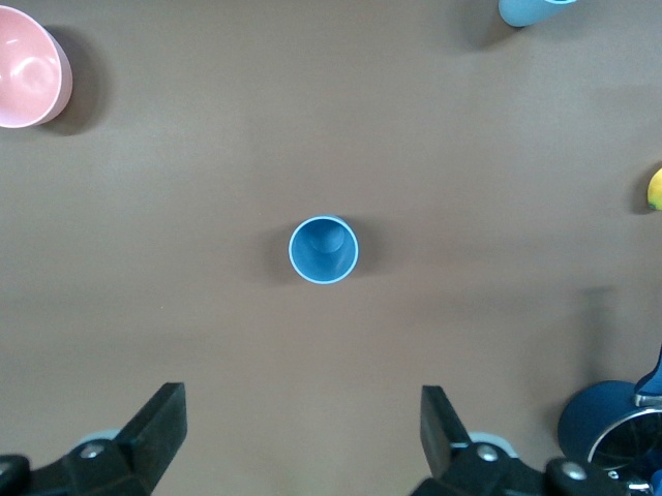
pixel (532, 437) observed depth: 0.613 meters
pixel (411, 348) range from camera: 0.587 meters
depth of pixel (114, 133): 0.535 meters
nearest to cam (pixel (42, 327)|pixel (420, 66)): Pixel (420, 66)
